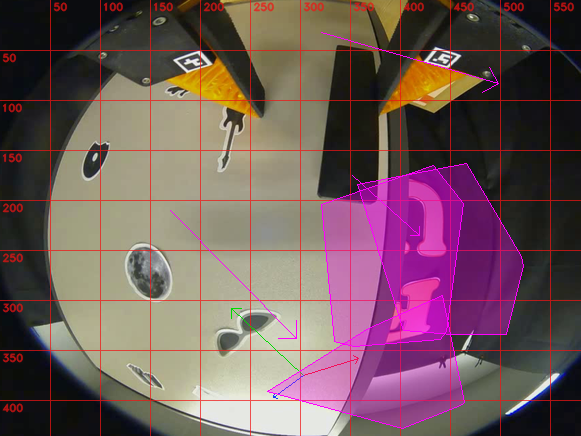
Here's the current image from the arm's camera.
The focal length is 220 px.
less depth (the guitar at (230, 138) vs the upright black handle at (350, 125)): the upright black handle
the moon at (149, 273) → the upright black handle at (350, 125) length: 175 mm
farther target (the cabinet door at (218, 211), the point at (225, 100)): the cabinet door at (218, 211)
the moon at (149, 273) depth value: 134 mm
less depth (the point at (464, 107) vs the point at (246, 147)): the point at (246, 147)
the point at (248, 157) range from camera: 139 mm
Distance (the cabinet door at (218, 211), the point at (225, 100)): 80 mm
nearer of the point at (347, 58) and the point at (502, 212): the point at (347, 58)
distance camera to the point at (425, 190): 701 mm
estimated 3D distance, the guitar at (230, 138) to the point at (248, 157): 22 mm
